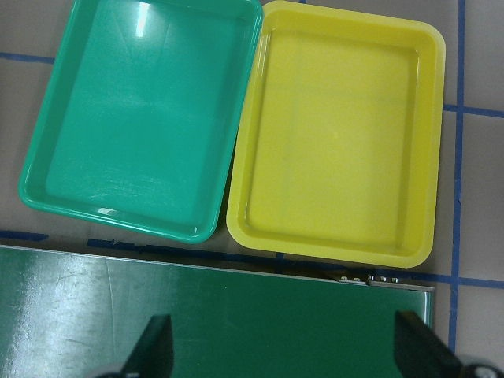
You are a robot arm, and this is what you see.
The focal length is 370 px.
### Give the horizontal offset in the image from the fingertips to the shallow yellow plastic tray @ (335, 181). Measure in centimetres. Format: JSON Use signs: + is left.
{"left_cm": -9.6}

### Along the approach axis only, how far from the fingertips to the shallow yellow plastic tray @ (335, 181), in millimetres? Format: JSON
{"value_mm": 335}

